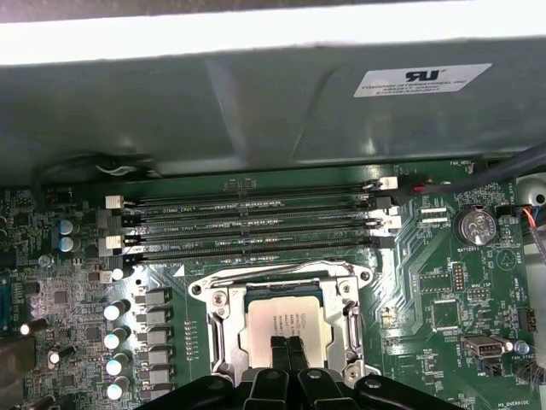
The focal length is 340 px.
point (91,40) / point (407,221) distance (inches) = 7.2
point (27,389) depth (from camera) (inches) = 7.1
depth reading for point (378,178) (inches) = 7.0
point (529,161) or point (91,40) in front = point (91,40)
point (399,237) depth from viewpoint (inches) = 7.5
